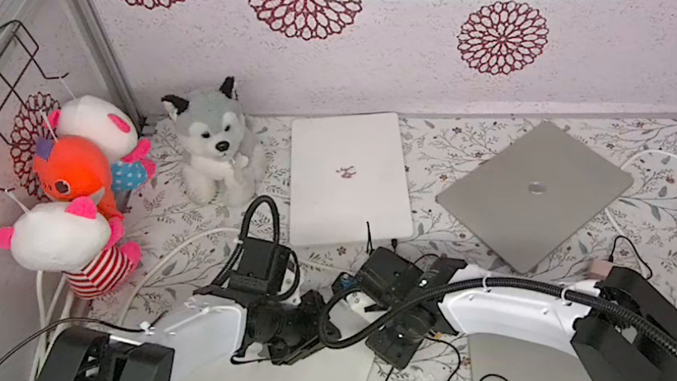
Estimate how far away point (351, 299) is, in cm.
84.7
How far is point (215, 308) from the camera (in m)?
0.643
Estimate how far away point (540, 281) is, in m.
0.601
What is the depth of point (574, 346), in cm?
52.2
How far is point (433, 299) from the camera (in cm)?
66.1
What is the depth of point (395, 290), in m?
0.738
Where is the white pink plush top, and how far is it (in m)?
(97, 118), 0.952 m
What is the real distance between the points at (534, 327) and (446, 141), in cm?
65.2
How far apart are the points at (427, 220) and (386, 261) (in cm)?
33.8
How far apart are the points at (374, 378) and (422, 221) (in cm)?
29.4
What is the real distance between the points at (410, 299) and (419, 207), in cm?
41.8
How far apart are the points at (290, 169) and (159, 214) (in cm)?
24.3
